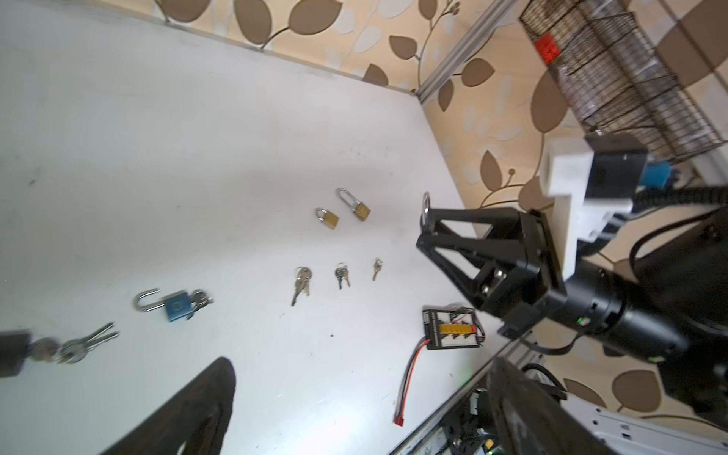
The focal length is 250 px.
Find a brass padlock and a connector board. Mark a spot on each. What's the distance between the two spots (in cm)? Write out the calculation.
Brass padlock: pixel (360, 209), depth ≈ 49.4 cm
Connector board: pixel (451, 327), depth ≈ 49.5 cm
Gap across the image ≈ 28.0 cm
Depth gap = 49.5 - 49.4 = 0.1 cm
Straight-line distance = sqrt(gap across the image^2 + depth gap^2) = sqrt(28.0^2 + 0.1^2) = 28.0 cm
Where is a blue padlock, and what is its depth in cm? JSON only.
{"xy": [180, 305], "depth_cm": 29.2}
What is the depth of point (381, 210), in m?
0.539
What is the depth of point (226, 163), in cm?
39.3
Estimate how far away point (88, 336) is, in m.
0.252
